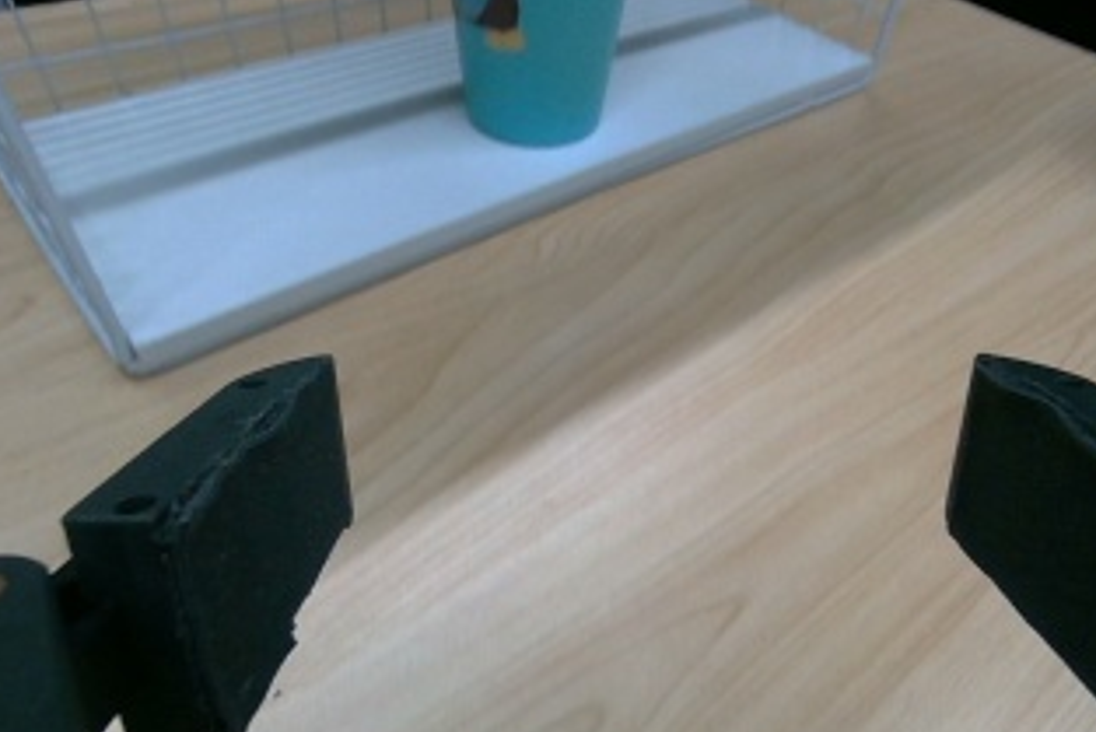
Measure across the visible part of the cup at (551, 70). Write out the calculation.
Actual size ≈ 5.8 cm
Opposite edges: (463, 70), (607, 70)
Apparent size = 607 − 463 = 144 px
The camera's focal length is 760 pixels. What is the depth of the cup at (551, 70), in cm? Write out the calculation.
Depth = focal length × actual size / apparent size = 760 × 5.8 / 144 = 30.6 cm
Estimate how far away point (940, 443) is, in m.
0.252
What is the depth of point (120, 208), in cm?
27.2
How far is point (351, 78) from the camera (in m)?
0.349
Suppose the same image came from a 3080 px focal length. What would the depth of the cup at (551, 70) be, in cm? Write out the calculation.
Depth = focal length × actual size / apparent size = 3080 × 5.8 / 144 = 124.1 cm
